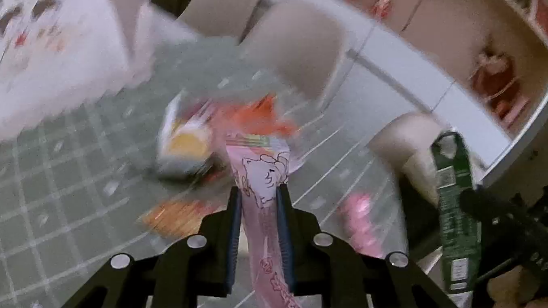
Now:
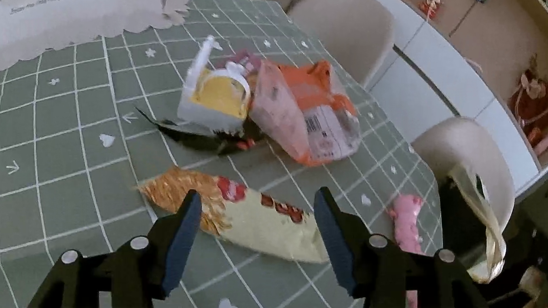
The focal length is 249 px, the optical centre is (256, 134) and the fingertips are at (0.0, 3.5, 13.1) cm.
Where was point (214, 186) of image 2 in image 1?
[193, 209]
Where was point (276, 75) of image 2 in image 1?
[231, 116]
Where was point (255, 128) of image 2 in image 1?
[219, 161]
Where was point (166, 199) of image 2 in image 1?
[161, 224]
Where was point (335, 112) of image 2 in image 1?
[281, 137]
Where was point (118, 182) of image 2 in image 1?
[125, 217]
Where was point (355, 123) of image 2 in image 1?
[300, 143]
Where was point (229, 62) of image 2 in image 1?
[190, 119]
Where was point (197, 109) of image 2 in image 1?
[171, 157]
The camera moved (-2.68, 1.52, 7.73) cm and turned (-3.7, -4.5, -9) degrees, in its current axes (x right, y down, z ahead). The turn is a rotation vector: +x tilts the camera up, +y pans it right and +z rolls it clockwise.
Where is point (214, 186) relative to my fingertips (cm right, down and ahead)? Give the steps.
In image 1: (193, 209)
Lens distortion: small
Corrected for the turn = (193, 209) rotated by (3.7, 4.5, 9) degrees = (205, 182)
Parallax in x = 205 − 214 = -9 px, too small to triangulate
Depth by eye ≈ 17.9 cm
Right of the camera = (x − centre x) × depth / focal length = (214 − 256) × 17.9 / 249 = -3.0 cm
Down from the camera = (y − centre y) × depth / focal length = (186 − 134) × 17.9 / 249 = 3.7 cm
Offset = (right, down, depth) − fingertips = (-3.0, 3.7, 17.9) − (0.0, 3.5, 13.1) = (-3.0, 0.2, 4.8) cm
Between the fingers? no
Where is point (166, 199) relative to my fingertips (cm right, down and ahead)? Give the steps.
In image 1: (161, 224)
Lens distortion: too large to triangulate
Depth by eye ≈ 15.9 cm
Right of the camera ≈ -6.2 cm
Down from the camera ≈ 4.5 cm
Offset = (right, down, depth) − fingertips = (-6.2, 4.5, 15.9) − (0.0, 3.5, 13.1) = (-6.2, 1.0, 2.8) cm
Between the fingers? no
